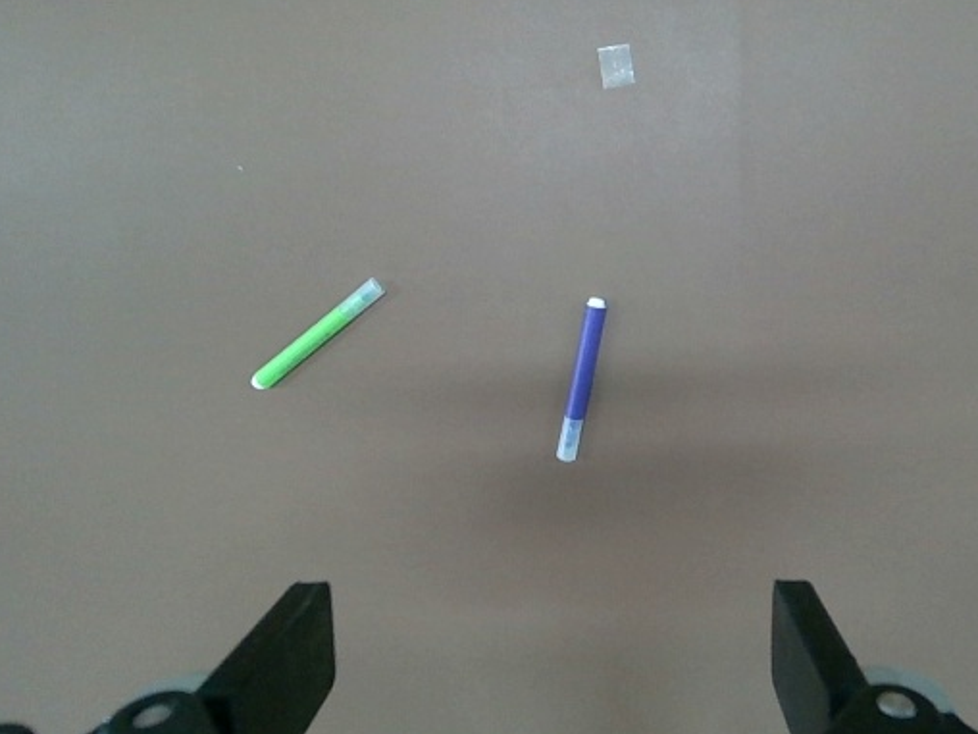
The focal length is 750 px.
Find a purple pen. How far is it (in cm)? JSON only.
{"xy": [591, 326], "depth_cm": 57.6}
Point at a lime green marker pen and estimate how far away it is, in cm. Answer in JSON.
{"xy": [310, 341], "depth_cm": 59.2}
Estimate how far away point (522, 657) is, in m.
0.63
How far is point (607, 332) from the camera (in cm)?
58.6
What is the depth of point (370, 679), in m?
0.64
